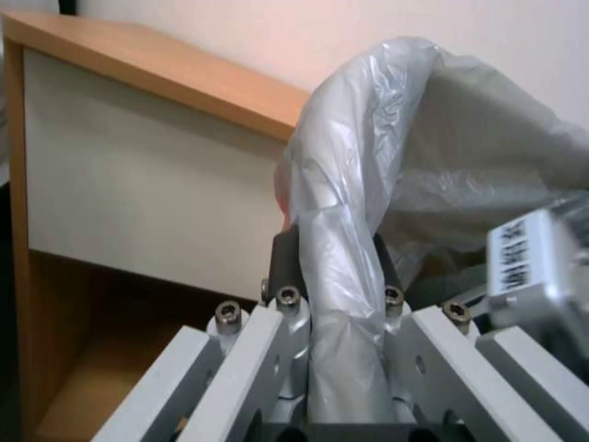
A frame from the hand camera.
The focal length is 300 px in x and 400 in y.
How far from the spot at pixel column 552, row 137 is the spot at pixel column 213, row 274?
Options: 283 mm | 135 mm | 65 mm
283 mm
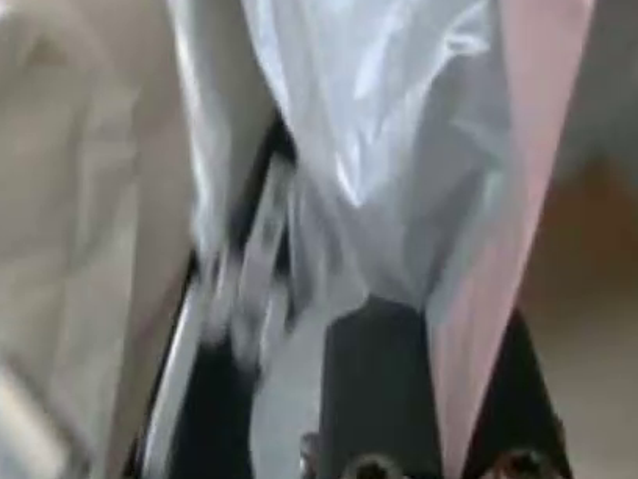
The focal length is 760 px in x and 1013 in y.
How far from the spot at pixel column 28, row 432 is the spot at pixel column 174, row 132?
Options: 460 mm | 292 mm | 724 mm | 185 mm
185 mm
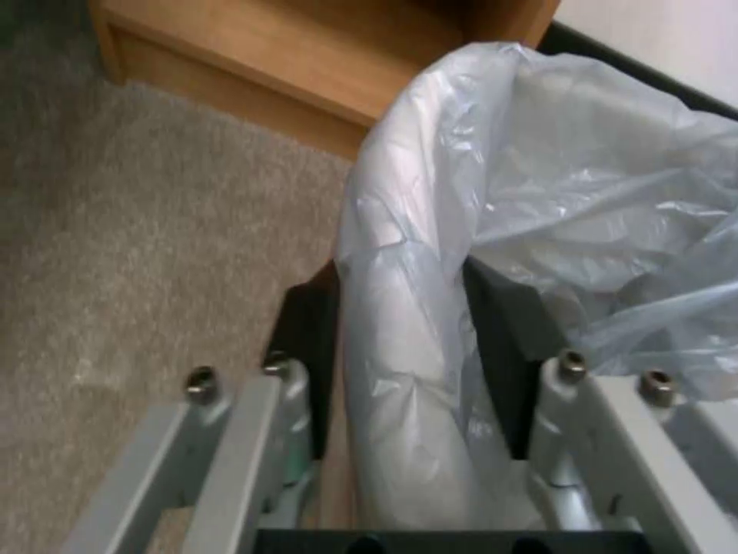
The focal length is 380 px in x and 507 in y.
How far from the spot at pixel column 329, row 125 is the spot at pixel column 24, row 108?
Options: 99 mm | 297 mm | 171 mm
297 mm
